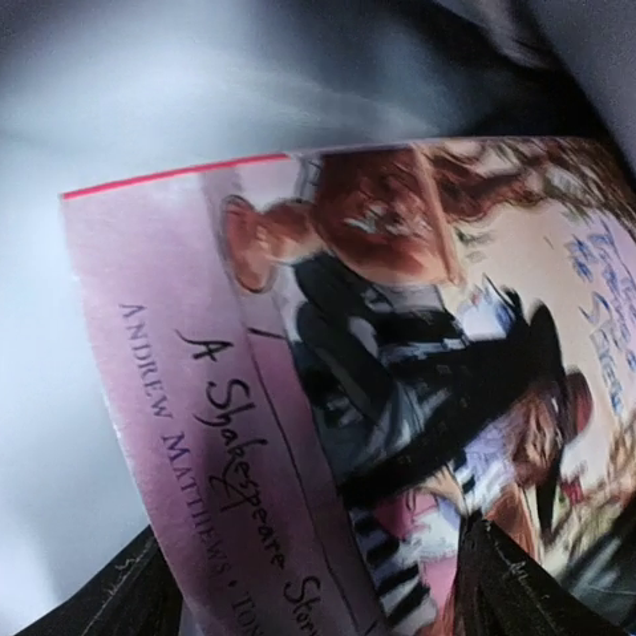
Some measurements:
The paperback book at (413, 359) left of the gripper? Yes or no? no
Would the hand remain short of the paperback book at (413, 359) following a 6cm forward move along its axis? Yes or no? no
